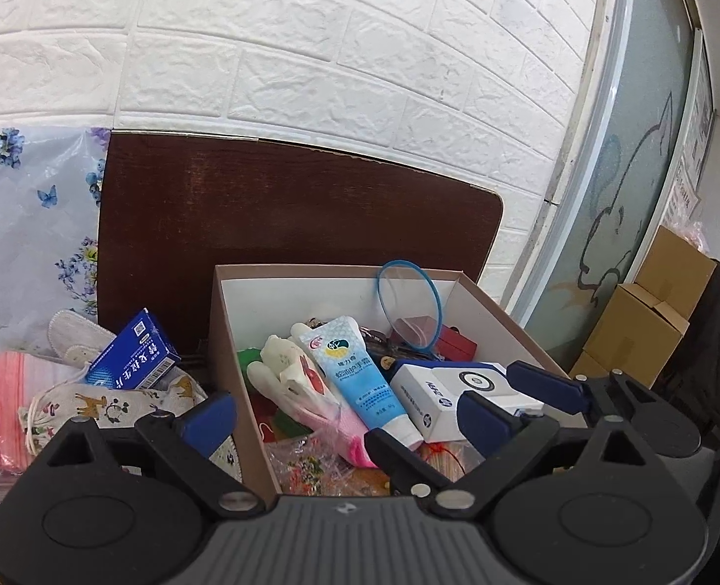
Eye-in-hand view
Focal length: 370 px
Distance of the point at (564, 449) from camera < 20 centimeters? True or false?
true

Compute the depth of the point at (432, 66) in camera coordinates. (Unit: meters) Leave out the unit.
0.375

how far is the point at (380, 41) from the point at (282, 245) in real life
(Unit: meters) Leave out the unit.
0.245

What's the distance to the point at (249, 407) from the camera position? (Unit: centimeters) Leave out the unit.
19.5

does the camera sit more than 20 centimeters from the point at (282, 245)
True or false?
true

